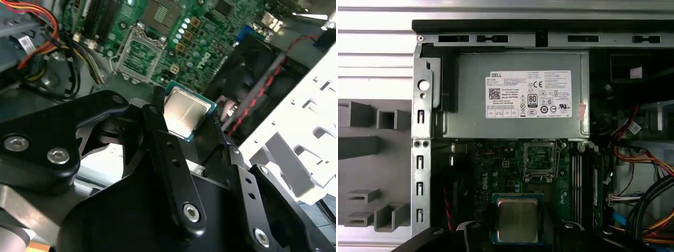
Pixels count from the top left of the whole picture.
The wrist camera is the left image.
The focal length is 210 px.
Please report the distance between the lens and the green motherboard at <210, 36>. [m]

0.287 metres from the camera.

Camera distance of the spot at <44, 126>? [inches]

It's roughly 2.9 inches from the lens.

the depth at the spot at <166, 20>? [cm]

The depth is 27.4 centimetres.

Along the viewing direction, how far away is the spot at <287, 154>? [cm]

Its depth is about 32.4 centimetres.

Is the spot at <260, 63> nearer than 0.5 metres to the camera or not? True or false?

true

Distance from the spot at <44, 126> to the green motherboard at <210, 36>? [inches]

I get 10.5 inches.

